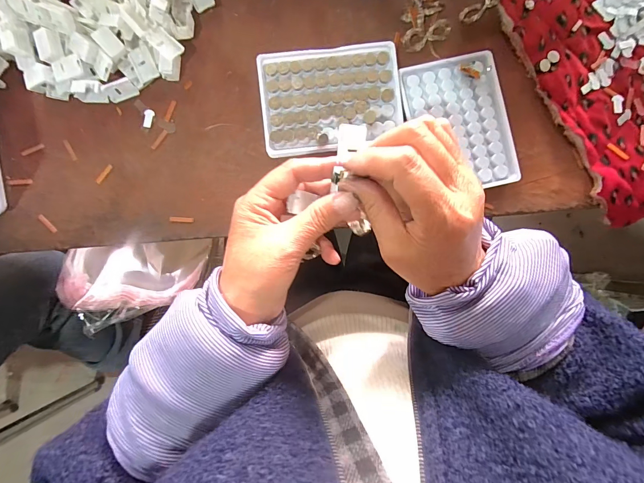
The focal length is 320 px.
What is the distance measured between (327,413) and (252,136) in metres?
0.253

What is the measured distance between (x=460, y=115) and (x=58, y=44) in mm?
389

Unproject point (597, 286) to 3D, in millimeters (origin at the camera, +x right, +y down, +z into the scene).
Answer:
(943, 155, 1099)

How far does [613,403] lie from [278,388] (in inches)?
9.36

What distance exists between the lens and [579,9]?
31.9 cm

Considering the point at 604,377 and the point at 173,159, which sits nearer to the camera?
the point at 604,377

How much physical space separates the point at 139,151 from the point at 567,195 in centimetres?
42.4

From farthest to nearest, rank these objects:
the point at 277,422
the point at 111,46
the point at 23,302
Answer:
the point at 23,302, the point at 111,46, the point at 277,422

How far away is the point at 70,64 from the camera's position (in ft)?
0.988

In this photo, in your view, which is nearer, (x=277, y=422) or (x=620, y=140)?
(x=277, y=422)

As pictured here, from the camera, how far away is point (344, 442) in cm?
21.7

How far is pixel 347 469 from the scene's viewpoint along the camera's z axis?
201 mm

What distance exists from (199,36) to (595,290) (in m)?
1.381

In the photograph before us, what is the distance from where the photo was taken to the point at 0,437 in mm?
729

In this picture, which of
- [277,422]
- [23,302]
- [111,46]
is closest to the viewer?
[277,422]

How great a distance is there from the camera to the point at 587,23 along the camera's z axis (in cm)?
31.8

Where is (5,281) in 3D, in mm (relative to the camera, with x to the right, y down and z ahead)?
(-590, 75, 600)

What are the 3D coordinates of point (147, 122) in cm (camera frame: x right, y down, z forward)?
(-17.1, -11.7, 31.5)

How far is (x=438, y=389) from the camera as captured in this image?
237 millimetres

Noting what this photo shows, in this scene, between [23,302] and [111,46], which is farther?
[23,302]

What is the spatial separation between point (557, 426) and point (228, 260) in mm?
226

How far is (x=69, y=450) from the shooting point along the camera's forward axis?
24.6 centimetres

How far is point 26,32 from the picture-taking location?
11.68 inches
